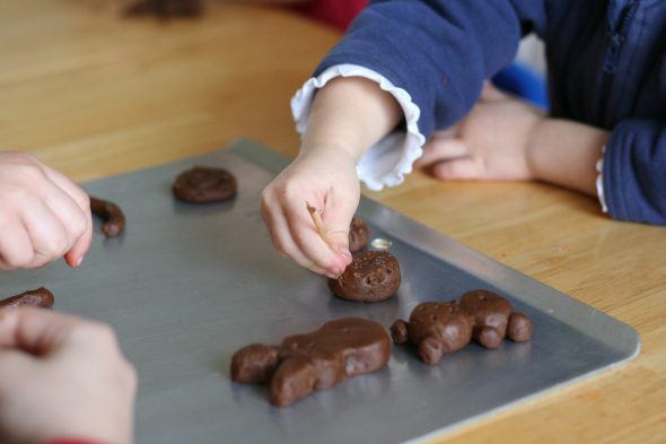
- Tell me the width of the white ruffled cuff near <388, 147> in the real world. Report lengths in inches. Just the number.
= 3.2
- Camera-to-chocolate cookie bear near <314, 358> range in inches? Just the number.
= 28.7
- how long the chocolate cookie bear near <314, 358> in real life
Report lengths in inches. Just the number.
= 3.1
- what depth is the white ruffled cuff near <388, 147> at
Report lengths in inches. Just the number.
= 38.0
